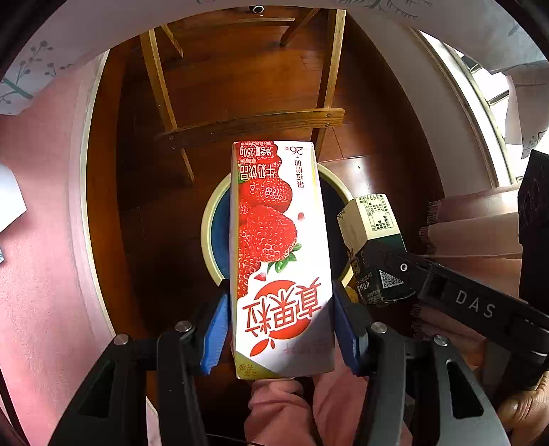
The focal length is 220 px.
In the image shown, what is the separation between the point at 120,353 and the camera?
0.173 ft

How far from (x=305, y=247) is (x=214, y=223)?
0.233 metres

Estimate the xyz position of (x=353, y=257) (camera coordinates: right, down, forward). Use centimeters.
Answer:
(6.6, 2.8, 17.2)

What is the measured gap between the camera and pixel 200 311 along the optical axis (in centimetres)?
8.6

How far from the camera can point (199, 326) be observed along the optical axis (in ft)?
0.249

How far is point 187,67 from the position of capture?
577mm

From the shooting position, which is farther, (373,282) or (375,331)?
(373,282)

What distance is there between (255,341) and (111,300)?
1.054 ft

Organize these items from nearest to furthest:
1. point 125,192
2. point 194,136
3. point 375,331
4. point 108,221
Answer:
1. point 375,331
2. point 108,221
3. point 194,136
4. point 125,192

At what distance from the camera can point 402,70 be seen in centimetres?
55.2

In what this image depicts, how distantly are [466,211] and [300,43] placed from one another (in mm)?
826

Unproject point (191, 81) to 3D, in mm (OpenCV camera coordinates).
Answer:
(-273, -468, 575)

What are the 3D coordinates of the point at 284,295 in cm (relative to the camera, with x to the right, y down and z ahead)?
(0.4, 3.4, 9.9)

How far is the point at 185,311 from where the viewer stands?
1.676ft

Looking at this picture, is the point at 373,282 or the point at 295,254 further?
the point at 373,282

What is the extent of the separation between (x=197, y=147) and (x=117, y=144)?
0.278m

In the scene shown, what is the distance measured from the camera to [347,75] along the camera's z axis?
649mm

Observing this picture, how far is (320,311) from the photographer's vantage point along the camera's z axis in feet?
0.319

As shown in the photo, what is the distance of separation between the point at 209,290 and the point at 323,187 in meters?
0.379

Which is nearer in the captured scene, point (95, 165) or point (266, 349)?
point (266, 349)

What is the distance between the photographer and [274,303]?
97 millimetres

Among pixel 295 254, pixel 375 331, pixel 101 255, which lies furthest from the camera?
pixel 101 255

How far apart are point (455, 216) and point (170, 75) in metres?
0.995
